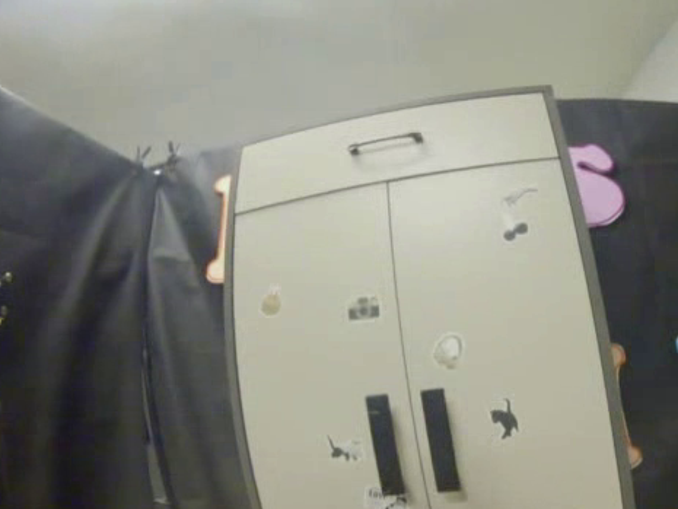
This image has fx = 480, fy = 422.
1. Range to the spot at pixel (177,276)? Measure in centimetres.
Around 117.7 centimetres
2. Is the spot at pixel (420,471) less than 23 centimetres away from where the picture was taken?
Nope
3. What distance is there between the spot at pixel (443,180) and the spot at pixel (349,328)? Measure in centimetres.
Around 27.7 centimetres
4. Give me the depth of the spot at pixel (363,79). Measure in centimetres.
Around 246.7 centimetres
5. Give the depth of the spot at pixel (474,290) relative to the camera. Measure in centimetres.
Around 59.8 centimetres
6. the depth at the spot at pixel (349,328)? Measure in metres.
Around 0.640 metres
